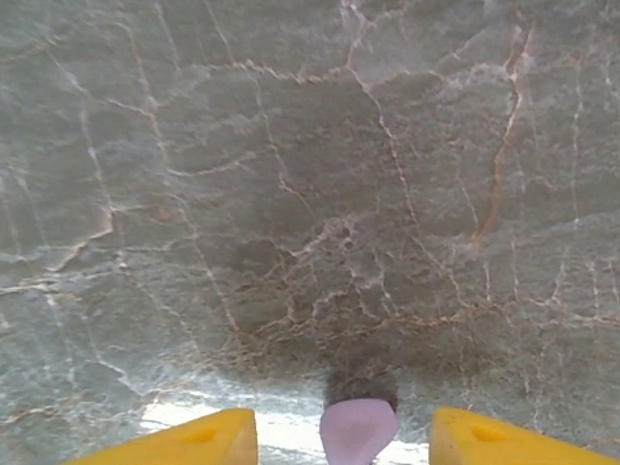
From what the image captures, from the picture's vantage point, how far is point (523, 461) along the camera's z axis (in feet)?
0.221

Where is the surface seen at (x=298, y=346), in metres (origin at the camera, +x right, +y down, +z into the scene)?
(-0.002, 0.025, 0.112)

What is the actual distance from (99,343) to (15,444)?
34mm

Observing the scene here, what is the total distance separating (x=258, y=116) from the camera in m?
0.104

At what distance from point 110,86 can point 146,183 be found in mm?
20

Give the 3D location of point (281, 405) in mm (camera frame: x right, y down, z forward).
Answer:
(-6, 38, 114)

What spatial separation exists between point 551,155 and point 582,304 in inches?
1.26

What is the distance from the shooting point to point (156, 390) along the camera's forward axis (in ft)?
0.382

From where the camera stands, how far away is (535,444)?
7.1cm

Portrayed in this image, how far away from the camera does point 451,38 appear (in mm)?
98

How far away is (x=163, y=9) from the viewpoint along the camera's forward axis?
4.02 inches

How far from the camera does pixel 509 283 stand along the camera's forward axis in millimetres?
105

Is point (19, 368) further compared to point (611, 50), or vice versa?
point (19, 368)

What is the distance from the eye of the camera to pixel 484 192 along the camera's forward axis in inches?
4.02

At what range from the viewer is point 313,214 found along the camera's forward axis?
0.106m

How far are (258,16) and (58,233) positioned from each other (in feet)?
0.202

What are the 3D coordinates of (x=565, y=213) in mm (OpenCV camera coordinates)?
(52, -4, 101)

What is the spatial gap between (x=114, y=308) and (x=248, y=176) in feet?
0.137

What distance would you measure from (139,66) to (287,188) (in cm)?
3.8

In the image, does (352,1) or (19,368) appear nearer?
(352,1)
